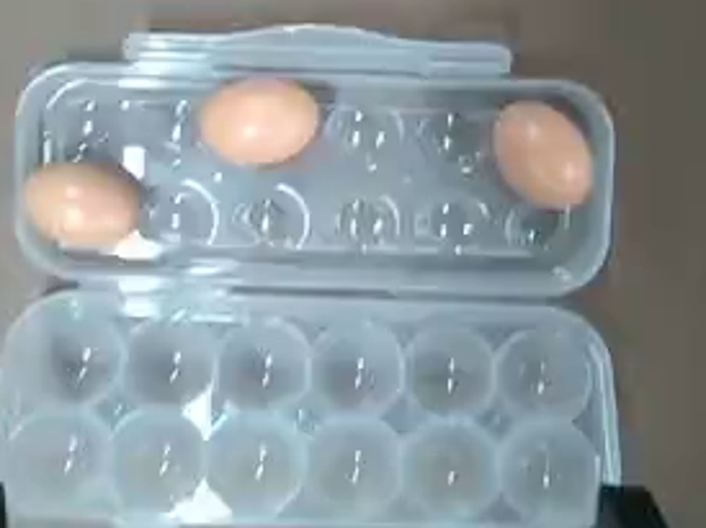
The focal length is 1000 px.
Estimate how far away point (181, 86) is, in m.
0.507
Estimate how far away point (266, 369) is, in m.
0.511
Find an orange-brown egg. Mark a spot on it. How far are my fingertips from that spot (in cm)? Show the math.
Where the fingertips would meet: at (307, 500), depth ≈ 15.6 cm
Orange-brown egg: at (78, 202), depth ≈ 48.4 cm
Forward = object depth - fingertip depth = 48.4 - 15.6 = 32.8 cm
Right of the fingertips ≈ -12.8 cm
Down from the fingertips ≈ -3.8 cm
Total distance = √(forward² + right² + down²) = √(32.8² + (-12.8)² + (-3.8)²) = 35.4 cm
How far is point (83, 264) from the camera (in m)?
0.516
